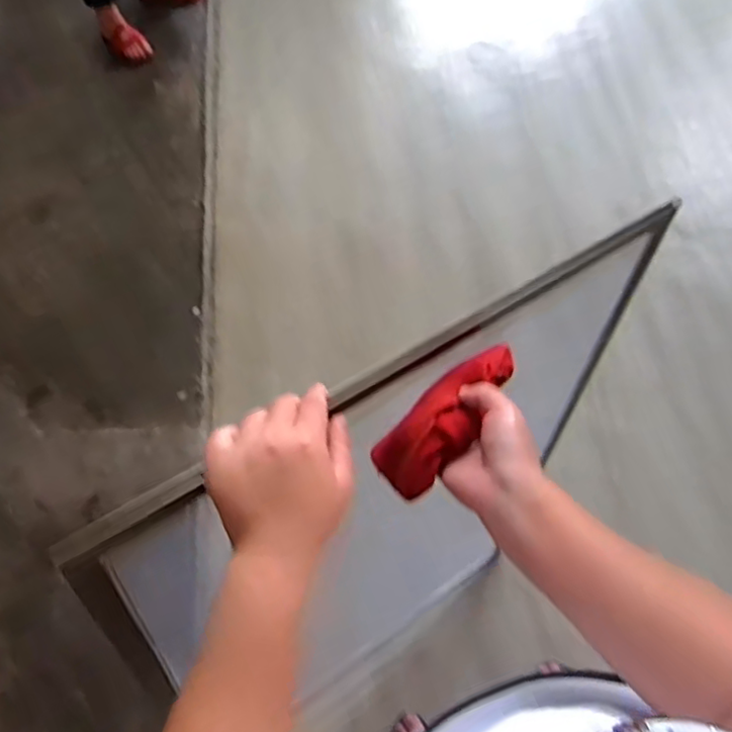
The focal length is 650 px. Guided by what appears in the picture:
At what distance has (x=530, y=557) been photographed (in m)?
0.450

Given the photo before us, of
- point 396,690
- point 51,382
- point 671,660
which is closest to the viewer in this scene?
point 671,660

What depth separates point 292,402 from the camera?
1.522ft

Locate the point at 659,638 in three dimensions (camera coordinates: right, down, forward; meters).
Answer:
(0.185, 0.172, 0.410)

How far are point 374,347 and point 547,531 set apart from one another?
52.39 inches

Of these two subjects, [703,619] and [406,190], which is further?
[406,190]

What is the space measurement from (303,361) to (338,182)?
61.0 centimetres

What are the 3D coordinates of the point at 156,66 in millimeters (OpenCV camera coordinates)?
(-713, -1019, 2211)

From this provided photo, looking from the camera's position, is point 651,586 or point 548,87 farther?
point 548,87

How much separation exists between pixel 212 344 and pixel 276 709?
1.413 m

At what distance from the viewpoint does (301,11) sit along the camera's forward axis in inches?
91.51

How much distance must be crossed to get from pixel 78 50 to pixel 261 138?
0.829 meters

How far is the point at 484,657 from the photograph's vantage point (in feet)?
4.595

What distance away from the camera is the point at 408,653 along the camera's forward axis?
1.335 meters

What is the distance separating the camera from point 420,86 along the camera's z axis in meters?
2.132

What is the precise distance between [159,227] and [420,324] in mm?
802

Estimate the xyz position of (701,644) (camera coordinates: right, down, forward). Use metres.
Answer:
(0.207, 0.172, 0.402)

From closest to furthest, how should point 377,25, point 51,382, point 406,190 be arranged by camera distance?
point 51,382 < point 406,190 < point 377,25

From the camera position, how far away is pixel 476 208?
1899 millimetres

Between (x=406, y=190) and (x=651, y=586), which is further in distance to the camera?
(x=406, y=190)

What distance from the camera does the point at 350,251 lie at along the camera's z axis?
186.7cm

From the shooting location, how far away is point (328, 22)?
2.280 m

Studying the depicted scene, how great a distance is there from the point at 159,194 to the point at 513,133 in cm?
108.2
